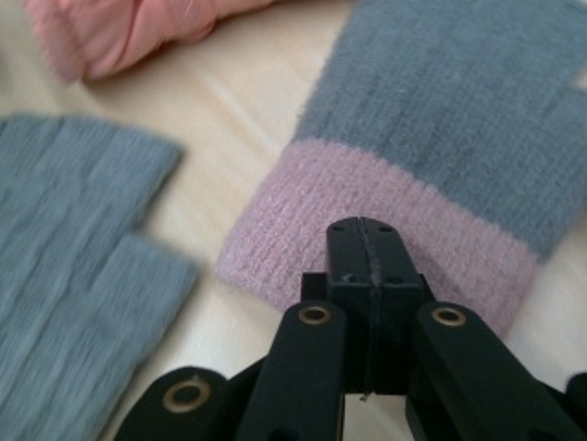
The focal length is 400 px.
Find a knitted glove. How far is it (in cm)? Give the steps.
Position in the image: (452, 146)
Endpoints: (314, 90), (566, 230)
Size in the image = √((566 − 314)² + (230 − 90)²) = 288 px
True size ≈ 9.9 cm
Distance = focal length × true size ÷ size in the image = 400 × 9.9 ÷ 288 = 13.8 cm
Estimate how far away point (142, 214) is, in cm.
13.9
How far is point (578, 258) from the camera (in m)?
0.121
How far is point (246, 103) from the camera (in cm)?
15.3
